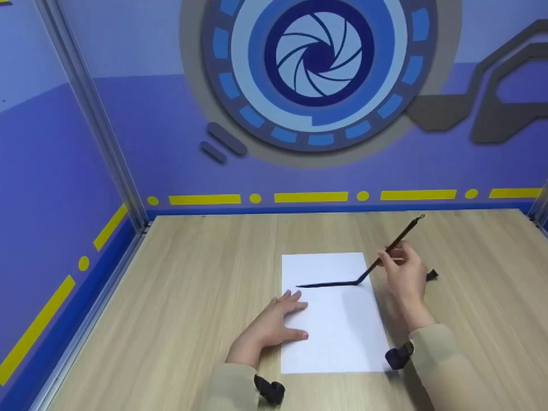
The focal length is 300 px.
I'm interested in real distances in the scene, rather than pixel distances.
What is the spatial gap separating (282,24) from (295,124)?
0.743 ft

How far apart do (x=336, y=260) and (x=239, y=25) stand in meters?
0.59

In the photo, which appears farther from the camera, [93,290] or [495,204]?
[495,204]

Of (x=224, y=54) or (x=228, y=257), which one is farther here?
(x=228, y=257)

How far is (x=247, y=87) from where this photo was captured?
0.72m

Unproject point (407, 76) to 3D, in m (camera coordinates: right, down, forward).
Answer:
(0.309, -0.299, 0.684)

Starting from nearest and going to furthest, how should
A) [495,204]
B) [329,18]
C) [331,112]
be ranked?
[329,18]
[331,112]
[495,204]

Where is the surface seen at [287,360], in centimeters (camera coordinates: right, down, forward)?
(2.6, 29.4, 57.8)

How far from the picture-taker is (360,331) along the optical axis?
0.61m

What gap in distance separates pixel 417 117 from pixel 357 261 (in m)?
0.40

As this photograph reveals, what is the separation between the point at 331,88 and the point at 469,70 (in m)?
0.31

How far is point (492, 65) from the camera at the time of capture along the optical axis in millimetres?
655

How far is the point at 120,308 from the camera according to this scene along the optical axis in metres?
0.70

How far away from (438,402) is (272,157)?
63.0 cm

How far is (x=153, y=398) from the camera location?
1.791ft

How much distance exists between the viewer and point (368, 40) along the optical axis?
64.1 centimetres

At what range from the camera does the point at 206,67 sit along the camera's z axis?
695 millimetres

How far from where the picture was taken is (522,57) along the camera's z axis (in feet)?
2.10

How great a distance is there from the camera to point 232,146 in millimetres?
819

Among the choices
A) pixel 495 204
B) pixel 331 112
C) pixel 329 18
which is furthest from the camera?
pixel 495 204

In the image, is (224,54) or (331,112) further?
(331,112)

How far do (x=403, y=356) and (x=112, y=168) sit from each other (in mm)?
817

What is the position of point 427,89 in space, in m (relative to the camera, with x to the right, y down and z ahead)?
(0.364, -0.276, 0.698)
